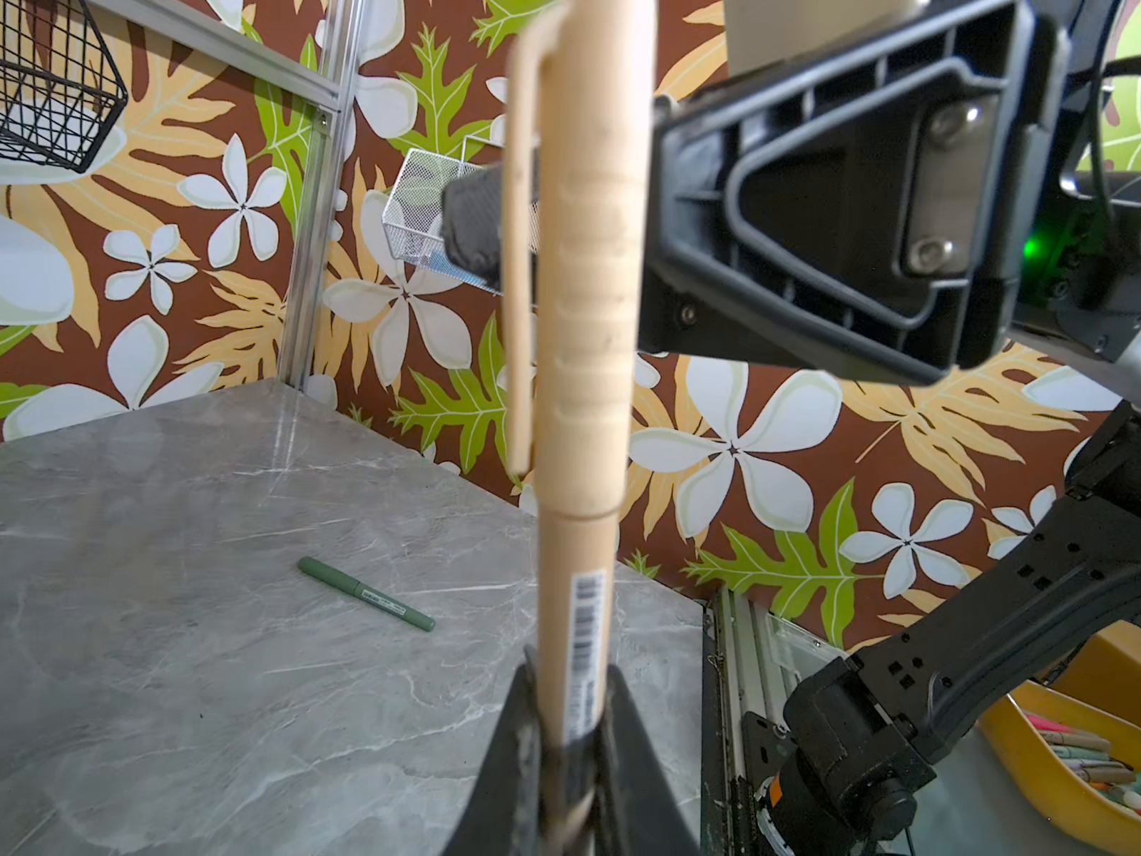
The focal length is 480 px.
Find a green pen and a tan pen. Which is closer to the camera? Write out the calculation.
Green pen: pixel (313, 568), depth ≈ 44.9 cm
Tan pen: pixel (589, 46), depth ≈ 4.6 cm
Comparison: 4.6 < 44.9
Closer to the camera: tan pen
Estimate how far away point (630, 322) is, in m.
0.05
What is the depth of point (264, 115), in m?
0.57
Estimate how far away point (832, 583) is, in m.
0.64
